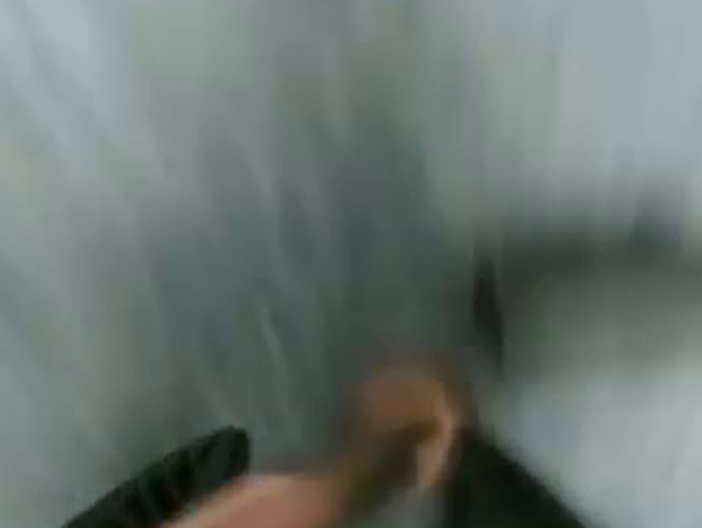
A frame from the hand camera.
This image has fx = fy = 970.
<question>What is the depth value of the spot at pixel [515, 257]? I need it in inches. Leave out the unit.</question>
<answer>5.7</answer>
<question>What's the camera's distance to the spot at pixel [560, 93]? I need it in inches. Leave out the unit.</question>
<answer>6.0</answer>
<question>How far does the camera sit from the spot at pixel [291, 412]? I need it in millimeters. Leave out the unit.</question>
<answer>139</answer>
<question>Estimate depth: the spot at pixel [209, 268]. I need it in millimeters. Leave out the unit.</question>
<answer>143</answer>
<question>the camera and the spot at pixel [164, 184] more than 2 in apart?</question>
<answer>yep</answer>
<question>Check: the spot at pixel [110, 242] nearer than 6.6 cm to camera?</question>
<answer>nope</answer>
